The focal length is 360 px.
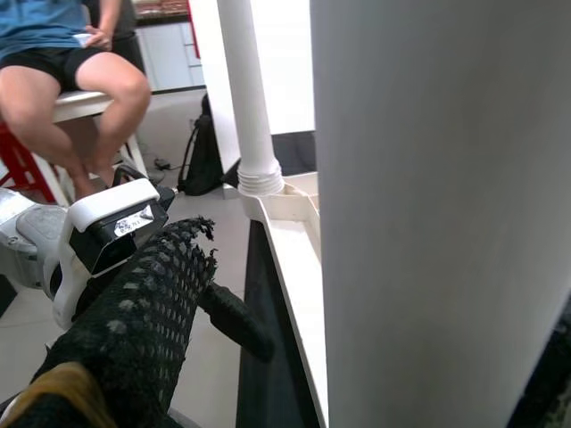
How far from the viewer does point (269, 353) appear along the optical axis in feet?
0.705

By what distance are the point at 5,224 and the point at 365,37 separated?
0.291m

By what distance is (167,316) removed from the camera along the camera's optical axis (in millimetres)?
68

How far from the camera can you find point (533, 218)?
4.7 centimetres

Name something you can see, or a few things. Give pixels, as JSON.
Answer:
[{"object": "black bag", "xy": [206, 160]}, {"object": "person", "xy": [72, 80]}]

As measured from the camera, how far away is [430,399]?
0.200 feet

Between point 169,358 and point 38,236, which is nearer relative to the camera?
point 169,358

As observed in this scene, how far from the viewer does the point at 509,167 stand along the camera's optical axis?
0.150 ft

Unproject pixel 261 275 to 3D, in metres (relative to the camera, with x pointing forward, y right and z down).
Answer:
(0.373, -0.024, 0.069)

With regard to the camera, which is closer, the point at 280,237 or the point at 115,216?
the point at 115,216

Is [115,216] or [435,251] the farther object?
[115,216]

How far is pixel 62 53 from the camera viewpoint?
111.7cm

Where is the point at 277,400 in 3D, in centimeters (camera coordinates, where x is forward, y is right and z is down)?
(26.3, -0.6, 14.1)

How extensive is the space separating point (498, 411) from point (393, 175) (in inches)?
1.89

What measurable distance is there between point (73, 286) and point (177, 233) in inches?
5.43

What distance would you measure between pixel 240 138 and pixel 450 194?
0.379 m

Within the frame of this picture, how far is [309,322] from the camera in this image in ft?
0.951

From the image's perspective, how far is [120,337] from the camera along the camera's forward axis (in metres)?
0.059
